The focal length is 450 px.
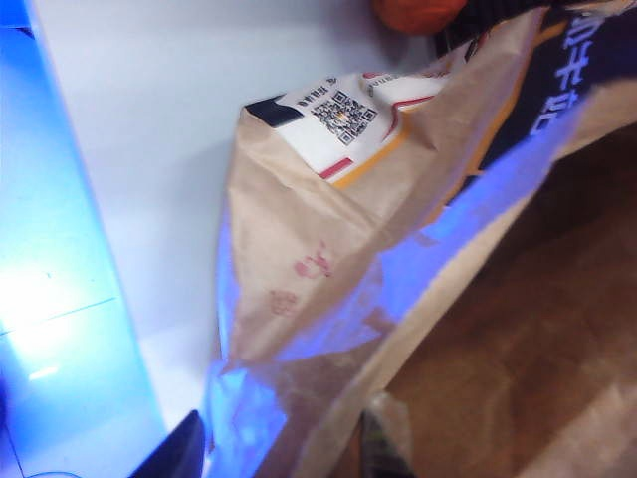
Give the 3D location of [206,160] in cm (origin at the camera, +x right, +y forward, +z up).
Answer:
(-7.8, 30.1, 5.1)

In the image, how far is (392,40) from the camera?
388 mm

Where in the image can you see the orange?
(418,13)

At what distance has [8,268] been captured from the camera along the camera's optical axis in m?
0.834

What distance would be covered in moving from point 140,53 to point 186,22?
0.038m

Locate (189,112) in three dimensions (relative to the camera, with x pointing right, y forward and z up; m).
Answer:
(-0.087, 0.294, 0.081)

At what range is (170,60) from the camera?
28.6 cm

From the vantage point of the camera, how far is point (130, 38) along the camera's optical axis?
273 millimetres

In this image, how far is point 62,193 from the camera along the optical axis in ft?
2.911

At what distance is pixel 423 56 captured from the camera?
40.6 cm

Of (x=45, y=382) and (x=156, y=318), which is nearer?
(x=156, y=318)

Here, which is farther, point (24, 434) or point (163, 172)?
point (24, 434)

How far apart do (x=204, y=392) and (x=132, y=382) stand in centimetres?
77.6

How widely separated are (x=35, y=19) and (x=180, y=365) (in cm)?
21.6

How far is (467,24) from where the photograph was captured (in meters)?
0.398

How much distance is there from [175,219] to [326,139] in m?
0.111

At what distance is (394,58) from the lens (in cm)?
38.9
